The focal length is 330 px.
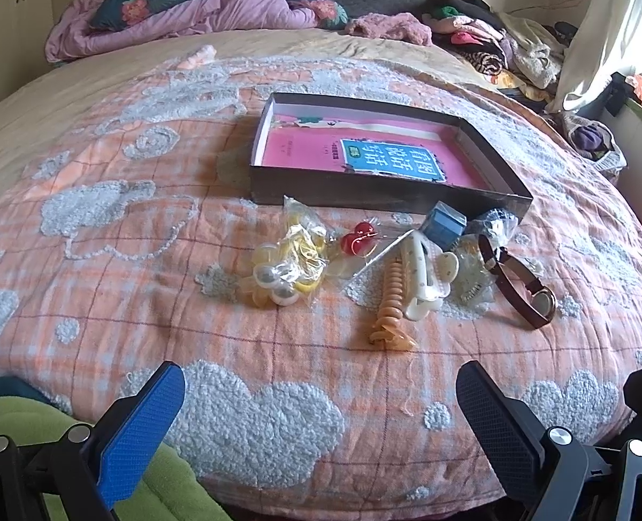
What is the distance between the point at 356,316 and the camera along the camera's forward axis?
0.778 ft

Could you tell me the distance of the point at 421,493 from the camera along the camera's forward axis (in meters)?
0.191

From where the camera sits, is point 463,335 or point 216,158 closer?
point 463,335

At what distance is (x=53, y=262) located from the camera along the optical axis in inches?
9.10

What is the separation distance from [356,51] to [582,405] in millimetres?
1120

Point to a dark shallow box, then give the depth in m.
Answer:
(373, 194), 0.301 m

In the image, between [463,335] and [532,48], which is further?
[532,48]

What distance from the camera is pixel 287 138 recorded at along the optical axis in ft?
1.310

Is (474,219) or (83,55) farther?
(83,55)

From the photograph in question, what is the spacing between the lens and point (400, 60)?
0.937 meters

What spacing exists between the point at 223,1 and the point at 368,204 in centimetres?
147.1

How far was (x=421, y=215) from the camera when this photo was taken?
320 mm

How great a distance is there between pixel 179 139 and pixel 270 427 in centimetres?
36.5

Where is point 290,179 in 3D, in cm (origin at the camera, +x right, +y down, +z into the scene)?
(-2.7, -7.2, 28.6)

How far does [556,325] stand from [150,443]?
318 millimetres

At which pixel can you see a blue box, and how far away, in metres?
[444,224], 0.267 metres

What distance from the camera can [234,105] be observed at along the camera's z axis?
47.3 cm

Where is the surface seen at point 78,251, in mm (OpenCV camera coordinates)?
(-222, -11, 243)

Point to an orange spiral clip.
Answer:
[389, 309]

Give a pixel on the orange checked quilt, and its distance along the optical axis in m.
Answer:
[104,256], 0.244 m

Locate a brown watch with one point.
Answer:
(524, 288)

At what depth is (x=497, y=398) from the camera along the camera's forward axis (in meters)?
0.081
